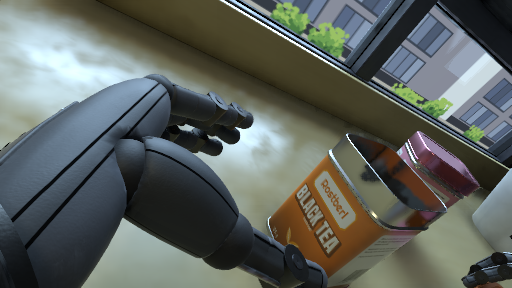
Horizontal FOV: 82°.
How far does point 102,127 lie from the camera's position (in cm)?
7.6

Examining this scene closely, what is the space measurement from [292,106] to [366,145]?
314 mm

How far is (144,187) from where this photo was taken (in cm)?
7.5

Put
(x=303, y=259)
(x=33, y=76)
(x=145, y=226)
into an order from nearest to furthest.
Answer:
(x=145, y=226) → (x=303, y=259) → (x=33, y=76)

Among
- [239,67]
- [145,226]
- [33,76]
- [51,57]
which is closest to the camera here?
[145,226]

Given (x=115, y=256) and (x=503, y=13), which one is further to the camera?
(x=503, y=13)

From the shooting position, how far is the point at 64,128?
0.232ft

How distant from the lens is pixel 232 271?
217mm

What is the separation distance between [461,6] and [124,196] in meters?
0.82

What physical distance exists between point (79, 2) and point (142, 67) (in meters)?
0.15

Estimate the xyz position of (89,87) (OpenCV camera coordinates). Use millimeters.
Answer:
(-160, -54, 284)

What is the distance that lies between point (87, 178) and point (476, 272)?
0.37 metres

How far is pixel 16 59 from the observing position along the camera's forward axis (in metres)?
0.26

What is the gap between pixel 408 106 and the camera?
0.82 metres

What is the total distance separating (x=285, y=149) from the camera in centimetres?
40.8

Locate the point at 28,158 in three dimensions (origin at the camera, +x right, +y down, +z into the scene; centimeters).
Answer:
(-4.7, 0.3, 6.1)

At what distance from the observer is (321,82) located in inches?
23.28

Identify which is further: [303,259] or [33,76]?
[33,76]

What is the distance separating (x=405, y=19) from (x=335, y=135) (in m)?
0.33

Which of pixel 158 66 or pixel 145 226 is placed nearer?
pixel 145 226

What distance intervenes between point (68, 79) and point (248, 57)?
1.041 feet

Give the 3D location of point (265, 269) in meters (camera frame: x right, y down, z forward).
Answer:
(0.003, 0.043, 0.101)

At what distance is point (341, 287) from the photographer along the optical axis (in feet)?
0.85
